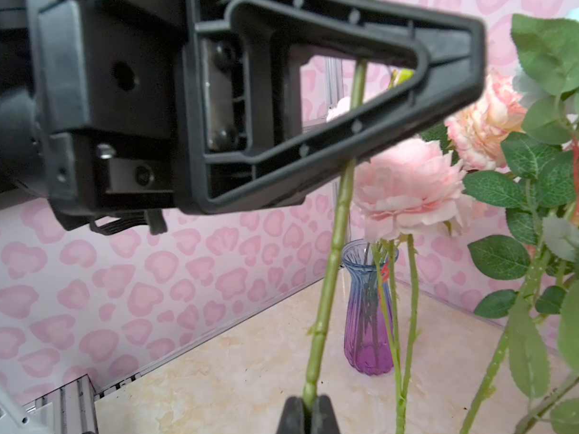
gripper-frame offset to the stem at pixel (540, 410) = Right by 5.2 inches, down by 2.9 inches, forward by 2.1 inches.
